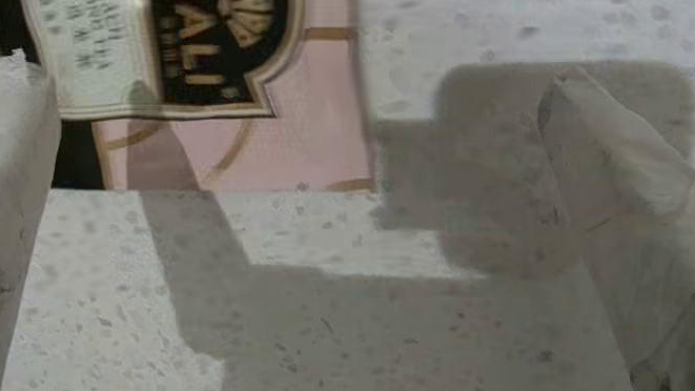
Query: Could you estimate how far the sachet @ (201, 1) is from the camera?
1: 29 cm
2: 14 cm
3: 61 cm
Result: 2
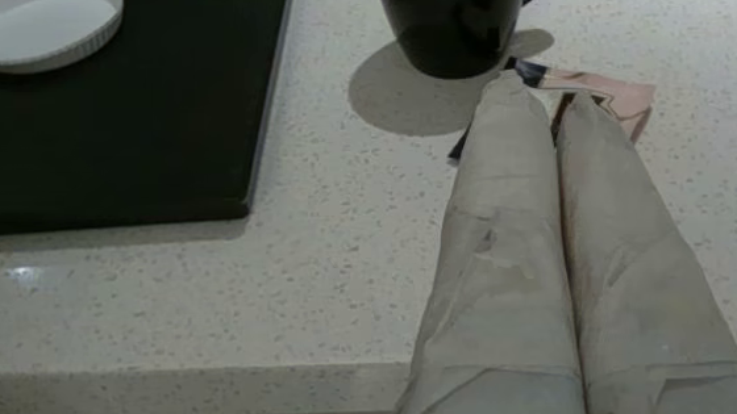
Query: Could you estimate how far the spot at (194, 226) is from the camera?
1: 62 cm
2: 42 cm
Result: 2
